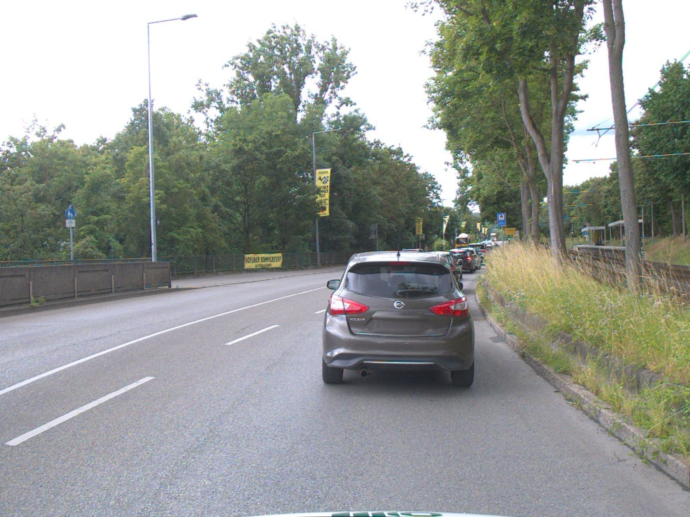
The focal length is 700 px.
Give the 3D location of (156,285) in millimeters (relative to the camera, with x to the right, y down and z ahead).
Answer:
(-6672, 924, 24662)

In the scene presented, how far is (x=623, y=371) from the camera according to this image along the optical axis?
7.36 metres

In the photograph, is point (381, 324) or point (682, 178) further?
point (682, 178)

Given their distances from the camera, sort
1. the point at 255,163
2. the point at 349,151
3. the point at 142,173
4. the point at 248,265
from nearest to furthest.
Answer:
the point at 142,173, the point at 248,265, the point at 255,163, the point at 349,151

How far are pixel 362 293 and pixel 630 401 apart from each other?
2.94 metres

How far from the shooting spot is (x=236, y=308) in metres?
18.4

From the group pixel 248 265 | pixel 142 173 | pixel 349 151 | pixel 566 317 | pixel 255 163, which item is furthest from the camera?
pixel 349 151

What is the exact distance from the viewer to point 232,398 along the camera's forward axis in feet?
24.0

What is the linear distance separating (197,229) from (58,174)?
853 centimetres

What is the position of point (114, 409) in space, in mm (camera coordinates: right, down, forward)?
(-2249, 1403, 6834)

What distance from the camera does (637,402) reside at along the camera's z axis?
19.9 ft

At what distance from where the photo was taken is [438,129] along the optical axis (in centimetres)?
3013

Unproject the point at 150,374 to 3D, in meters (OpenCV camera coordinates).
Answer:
(-2.41, 1.37, 8.65)

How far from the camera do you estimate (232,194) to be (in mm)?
51126

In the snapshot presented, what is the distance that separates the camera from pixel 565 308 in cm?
1010

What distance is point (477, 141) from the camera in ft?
107

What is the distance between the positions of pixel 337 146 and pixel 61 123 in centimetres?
2895

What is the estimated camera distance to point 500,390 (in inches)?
312

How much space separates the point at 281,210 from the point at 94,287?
31.9m

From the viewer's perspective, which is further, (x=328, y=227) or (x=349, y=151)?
(x=349, y=151)

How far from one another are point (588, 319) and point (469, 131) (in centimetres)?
2226

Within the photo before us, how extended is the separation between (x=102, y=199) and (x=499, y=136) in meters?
23.1

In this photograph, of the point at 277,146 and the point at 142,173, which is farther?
the point at 277,146
